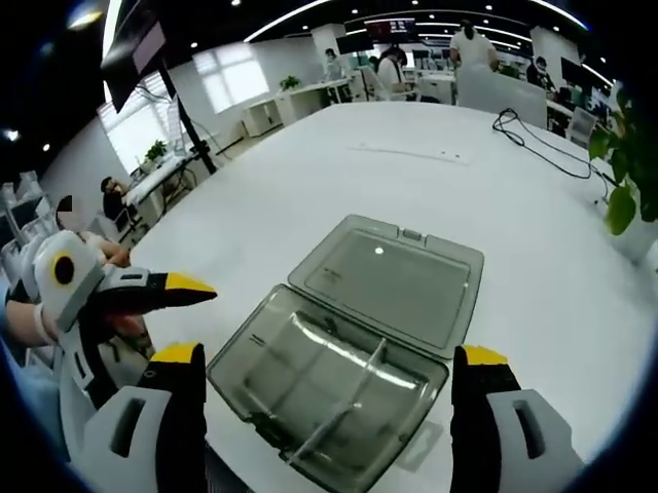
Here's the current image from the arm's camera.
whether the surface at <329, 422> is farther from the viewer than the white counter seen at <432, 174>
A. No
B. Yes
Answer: A
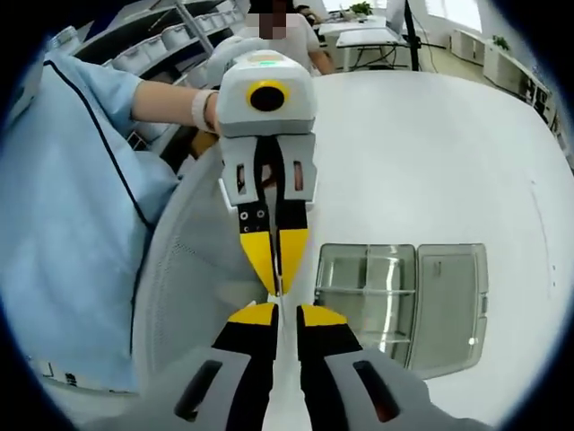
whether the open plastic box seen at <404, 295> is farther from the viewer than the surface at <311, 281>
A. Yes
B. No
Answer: B
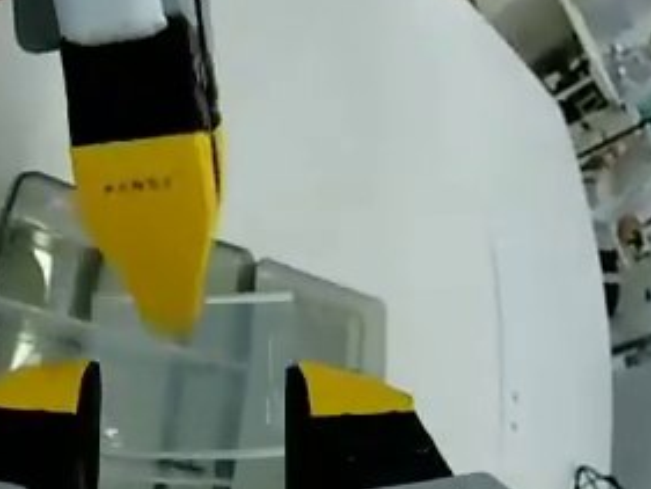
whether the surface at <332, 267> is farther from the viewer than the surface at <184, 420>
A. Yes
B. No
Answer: A
